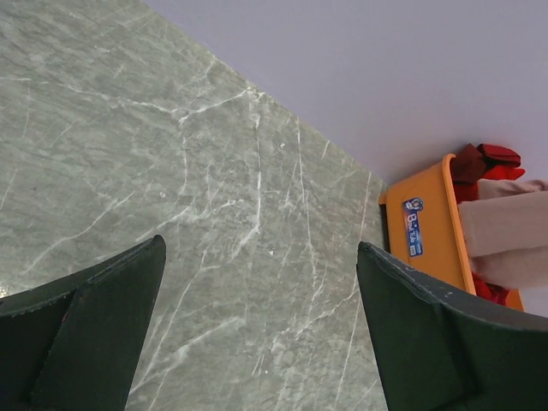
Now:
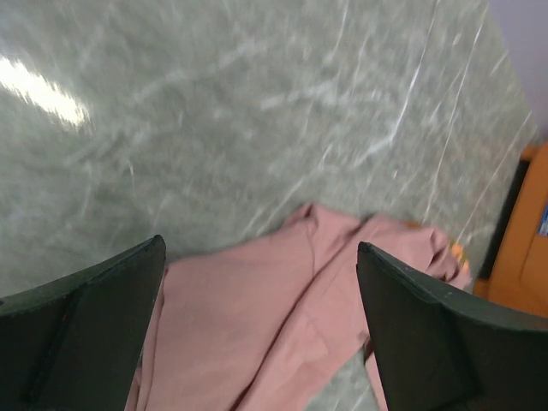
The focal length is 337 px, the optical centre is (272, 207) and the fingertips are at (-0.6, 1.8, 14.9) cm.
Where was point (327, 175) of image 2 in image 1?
[210, 272]
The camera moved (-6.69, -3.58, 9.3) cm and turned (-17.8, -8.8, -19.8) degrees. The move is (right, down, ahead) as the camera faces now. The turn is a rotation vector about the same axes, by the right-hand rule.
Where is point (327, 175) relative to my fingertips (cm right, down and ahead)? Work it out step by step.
In image 1: (210, 272)
Lens distortion: small
Without the rotation = (210, 272) rotated by (17.8, 8.8, 19.8) degrees = (262, 152)
Shift in x = 262 − 327 = -65 px
Pixels from centre = 262 − 272 = -10 px
Depth = (focal length × move right − pixels from centre × move ahead) / shift = (337 × (-6.69) − (-10) × 9.3) / (-65) = (-2254.53 − (-93)) / (-65) = -2161.53 / (-65) = 33.3 cm
Right of the camera = (x − centre x) × depth / focal length = (327 − 272) × 33.3 / 337 = 5.4 cm
Down from the camera = (y − centre y) × depth / focal length = (175 − 207) × 33.3 / 337 = -3.2 cm
From the fingertips = (right, down, depth) − fingertips = (5.4, -3.2, 33.3) − (-0.6, 1.8, 14.9) = (6.0, -5.0, 18.4) cm
Is that point where the fingertips would close? no
